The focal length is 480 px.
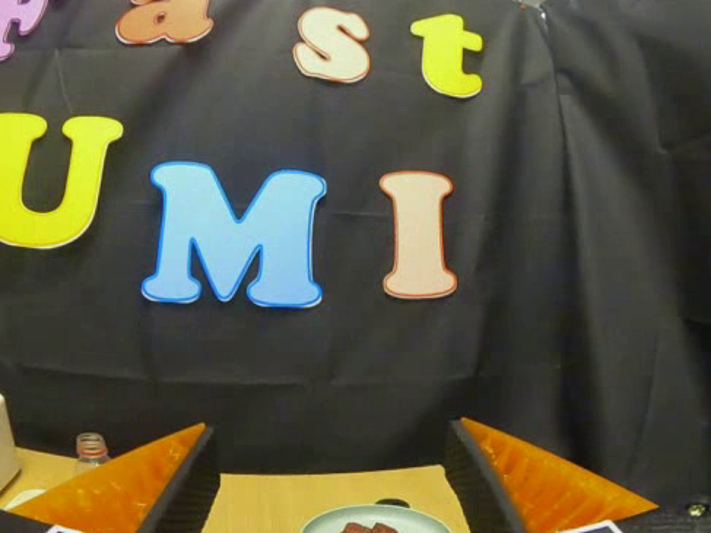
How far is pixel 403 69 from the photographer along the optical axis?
1062 millimetres

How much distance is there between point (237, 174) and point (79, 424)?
0.669 meters

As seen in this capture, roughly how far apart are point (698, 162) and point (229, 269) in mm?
953

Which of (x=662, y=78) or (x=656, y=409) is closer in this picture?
(x=656, y=409)

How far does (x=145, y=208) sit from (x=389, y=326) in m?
0.557

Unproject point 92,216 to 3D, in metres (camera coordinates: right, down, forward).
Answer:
(-0.516, -0.103, 0.820)

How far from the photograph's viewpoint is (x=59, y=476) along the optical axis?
1.974ft

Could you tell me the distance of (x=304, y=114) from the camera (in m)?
0.971

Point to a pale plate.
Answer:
(415, 530)

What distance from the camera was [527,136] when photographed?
1070mm

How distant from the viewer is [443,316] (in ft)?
3.213

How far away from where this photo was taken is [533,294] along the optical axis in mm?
958

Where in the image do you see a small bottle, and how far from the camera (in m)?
(92, 450), 0.389 m

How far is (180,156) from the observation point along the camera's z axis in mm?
884

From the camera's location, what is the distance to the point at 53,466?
2.075ft

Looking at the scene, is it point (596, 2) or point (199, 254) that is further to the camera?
point (596, 2)

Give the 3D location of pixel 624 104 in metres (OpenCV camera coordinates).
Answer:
(0.631, -0.409, 0.903)

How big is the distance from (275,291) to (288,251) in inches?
3.62

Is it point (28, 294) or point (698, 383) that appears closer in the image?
point (698, 383)
